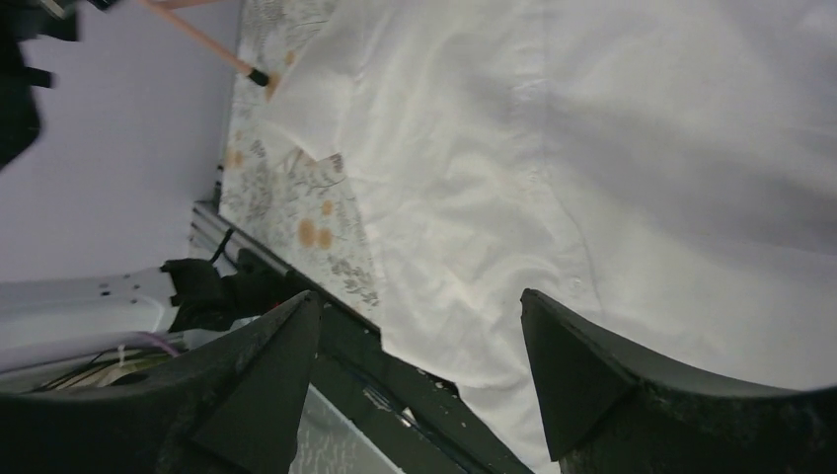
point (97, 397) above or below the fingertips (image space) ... Below
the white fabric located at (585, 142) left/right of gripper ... Right
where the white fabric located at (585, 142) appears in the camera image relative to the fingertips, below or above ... Above
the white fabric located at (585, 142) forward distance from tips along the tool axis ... 6.7 inches
